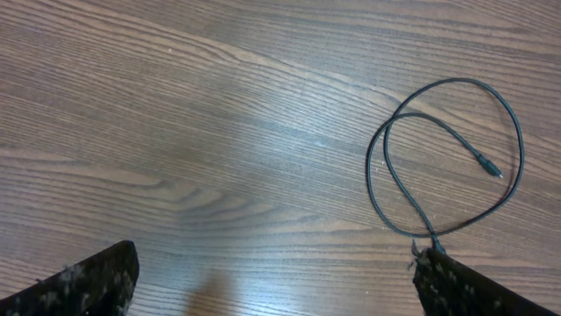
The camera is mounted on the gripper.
> Report the point-to-point distance between the spot at column 96, row 125 and the spot at column 92, row 61.
a: 104 mm b: 254 mm c: 163 mm d: 67 mm
d: 67 mm
> Report the point-to-point distance between the spot at column 497, row 224 and the spot at column 222, row 122.
a: 591 mm b: 372 mm
b: 372 mm
> Report the point-to-point distance between the spot at column 222, row 40 and the spot at column 221, row 152.
a: 122 mm b: 233 mm c: 443 mm d: 843 mm
a: 122 mm
> Please tell me the depth of the spot at column 515, row 36 as seen from the camera.
a: 349 mm b: 567 mm
a: 349 mm
> is the camera less than 200 mm away from the spot at column 222, row 40
a: No b: Yes
a: No
> Tell me which of the spot at column 497, row 224 and the spot at column 96, row 125 is more distant from the lens.
a: the spot at column 96, row 125 b: the spot at column 497, row 224
b: the spot at column 497, row 224
